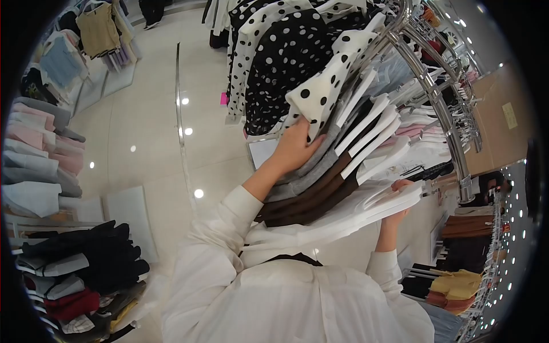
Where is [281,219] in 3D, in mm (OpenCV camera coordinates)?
(19, 84, 351)

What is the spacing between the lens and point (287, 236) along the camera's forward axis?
23.3 centimetres

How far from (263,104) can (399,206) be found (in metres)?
0.458

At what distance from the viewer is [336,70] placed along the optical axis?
217mm

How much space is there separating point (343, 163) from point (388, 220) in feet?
0.553

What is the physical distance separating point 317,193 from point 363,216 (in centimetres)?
8.9

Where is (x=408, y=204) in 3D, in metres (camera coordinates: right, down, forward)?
(0.216, 0.042, 0.215)

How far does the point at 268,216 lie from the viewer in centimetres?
38.8

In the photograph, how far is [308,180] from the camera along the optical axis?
281 millimetres

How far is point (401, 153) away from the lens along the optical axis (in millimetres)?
229

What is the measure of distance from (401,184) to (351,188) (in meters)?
0.140

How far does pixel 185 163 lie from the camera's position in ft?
4.262

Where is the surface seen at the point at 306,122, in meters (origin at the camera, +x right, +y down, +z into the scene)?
(0.058, -0.095, 0.285)

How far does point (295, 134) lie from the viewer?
11.52 inches

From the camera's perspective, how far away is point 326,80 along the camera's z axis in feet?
0.730

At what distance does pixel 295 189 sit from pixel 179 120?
146.3 centimetres

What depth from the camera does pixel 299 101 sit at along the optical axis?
243 millimetres
